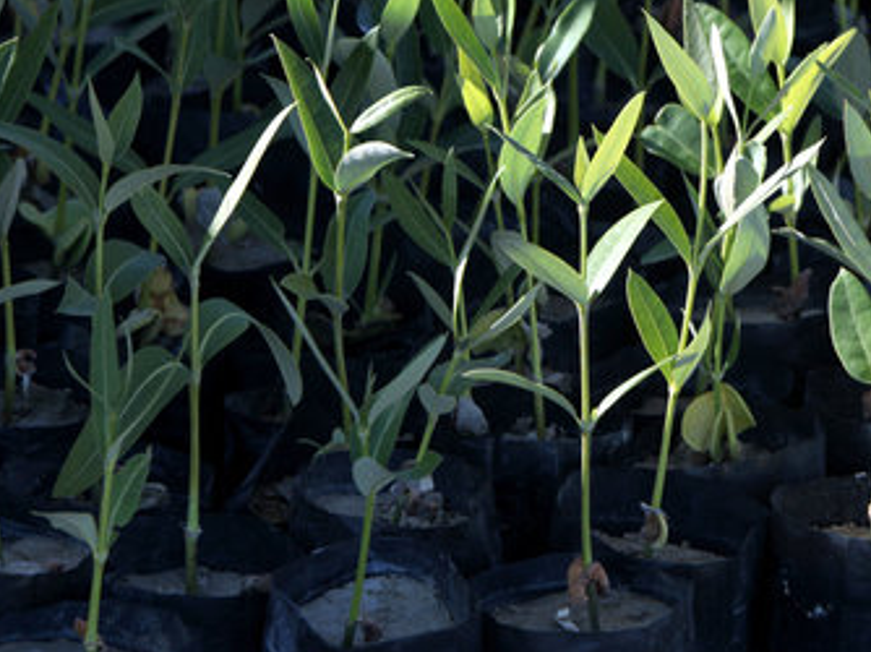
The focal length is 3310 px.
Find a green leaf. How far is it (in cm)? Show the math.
Position in the image: (241, 186)
Opposite edges: (196, 272), (293, 103)
Apparent size = √((293 - 196)² + (272 - 103)²) = 195 px
True size ≈ 9.1 cm
Depth = focal length × true size / apparent size = 3310 × 9.1 / 195 = 154.5 cm
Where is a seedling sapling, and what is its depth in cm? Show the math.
Position in the image: (582, 298)
Opposite edges: (588, 622), (640, 95)
Apparent size = √((640 - 588)² + (622 - 95)²) = 530 px
True size ≈ 25.5 cm
Depth = focal length × true size / apparent size = 3310 × 25.5 / 530 = 159.3 cm
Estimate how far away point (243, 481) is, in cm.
187.0
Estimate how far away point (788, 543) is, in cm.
169.3
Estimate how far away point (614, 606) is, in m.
1.641
